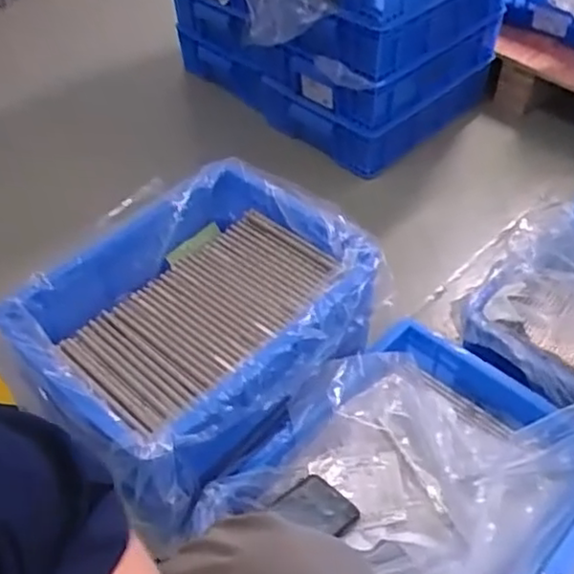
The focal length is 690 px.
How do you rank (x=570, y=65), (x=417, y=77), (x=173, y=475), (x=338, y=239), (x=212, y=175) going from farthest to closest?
(x=570, y=65) → (x=417, y=77) → (x=212, y=175) → (x=338, y=239) → (x=173, y=475)

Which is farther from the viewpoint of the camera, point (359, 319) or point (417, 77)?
point (417, 77)

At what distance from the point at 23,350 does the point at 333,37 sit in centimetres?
71.7

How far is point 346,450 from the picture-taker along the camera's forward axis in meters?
0.857

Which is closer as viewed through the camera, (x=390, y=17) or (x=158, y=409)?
(x=158, y=409)

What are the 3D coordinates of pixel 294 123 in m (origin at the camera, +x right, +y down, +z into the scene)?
(0.014, -0.329, 1.390)

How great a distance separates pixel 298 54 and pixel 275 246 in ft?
1.489

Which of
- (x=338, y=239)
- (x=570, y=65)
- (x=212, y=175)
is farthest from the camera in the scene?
(x=570, y=65)

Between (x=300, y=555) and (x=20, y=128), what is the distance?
1.264 meters

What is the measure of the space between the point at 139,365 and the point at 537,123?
3.458 feet

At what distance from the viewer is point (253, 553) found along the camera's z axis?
0.442m

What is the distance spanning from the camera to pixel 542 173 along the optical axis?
1362mm

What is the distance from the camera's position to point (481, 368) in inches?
36.46

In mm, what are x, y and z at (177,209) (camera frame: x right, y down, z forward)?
(-150, -107, 944)

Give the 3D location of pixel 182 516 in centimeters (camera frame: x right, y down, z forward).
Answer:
(-11.2, 24.4, 74.3)

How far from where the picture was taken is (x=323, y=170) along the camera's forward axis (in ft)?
4.672

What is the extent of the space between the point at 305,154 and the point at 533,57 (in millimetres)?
512

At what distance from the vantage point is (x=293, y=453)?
84.9 centimetres

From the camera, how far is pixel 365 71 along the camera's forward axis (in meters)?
1.156

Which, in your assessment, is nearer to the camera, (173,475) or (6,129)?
(173,475)

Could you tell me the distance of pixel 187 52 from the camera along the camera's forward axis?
155.5 cm

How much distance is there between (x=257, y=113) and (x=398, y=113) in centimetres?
33.6

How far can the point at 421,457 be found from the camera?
85.0cm
